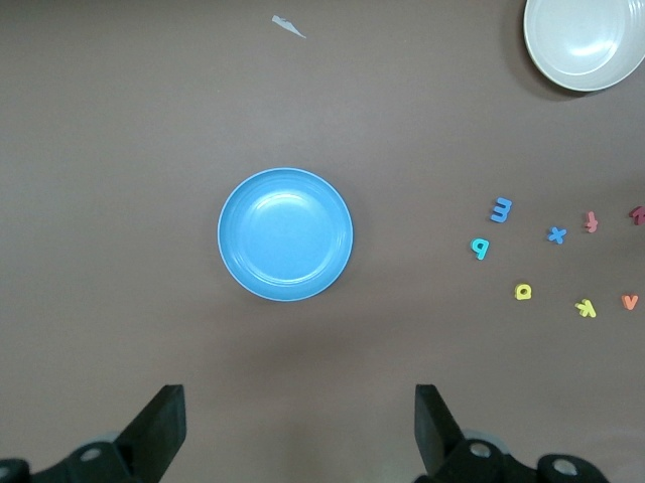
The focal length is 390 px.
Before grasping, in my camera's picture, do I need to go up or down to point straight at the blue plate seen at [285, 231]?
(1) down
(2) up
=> 2
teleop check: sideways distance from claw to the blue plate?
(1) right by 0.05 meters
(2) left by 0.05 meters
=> 2
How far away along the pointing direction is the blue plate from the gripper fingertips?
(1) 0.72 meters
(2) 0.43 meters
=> 2
